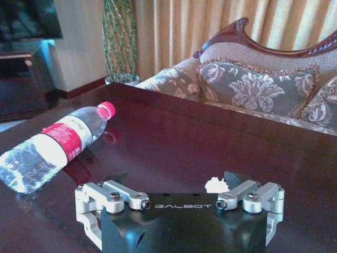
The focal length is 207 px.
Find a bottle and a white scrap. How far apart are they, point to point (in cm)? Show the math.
Bottle: pixel (55, 145), depth ≈ 28.6 cm
White scrap: pixel (216, 184), depth ≈ 27.9 cm
Gap in the image plane ≈ 22.9 cm
Depth gap = 28.6 − 27.9 = 0.7 cm
Total distance = √(gap in the image plane² + depth gap²) = √(22.9² + 0.7²) = 22.9 cm
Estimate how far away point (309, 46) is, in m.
1.69
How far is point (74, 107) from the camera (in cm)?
50.6
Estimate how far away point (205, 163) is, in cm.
32.3
